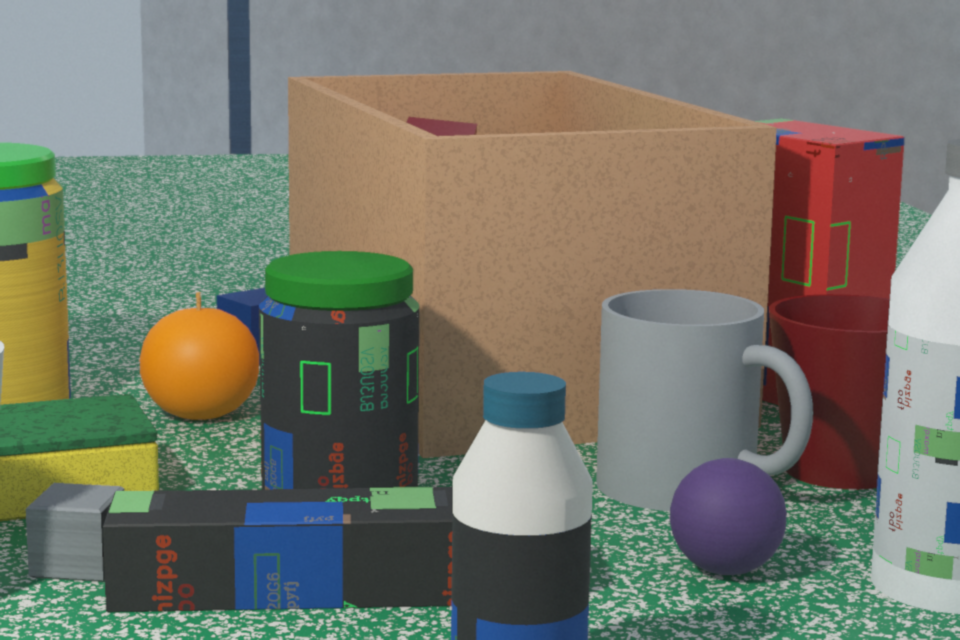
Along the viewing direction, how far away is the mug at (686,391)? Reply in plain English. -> That's 88.8 cm.
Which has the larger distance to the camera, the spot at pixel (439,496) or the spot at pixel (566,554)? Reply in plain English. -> The spot at pixel (439,496), by depth.
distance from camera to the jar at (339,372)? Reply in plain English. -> Roughly 86.0 cm from the viewpoint.
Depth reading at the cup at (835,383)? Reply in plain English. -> It's roughly 91.9 cm from the lens.
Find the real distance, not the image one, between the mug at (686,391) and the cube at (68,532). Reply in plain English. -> It's about 29.7 cm.
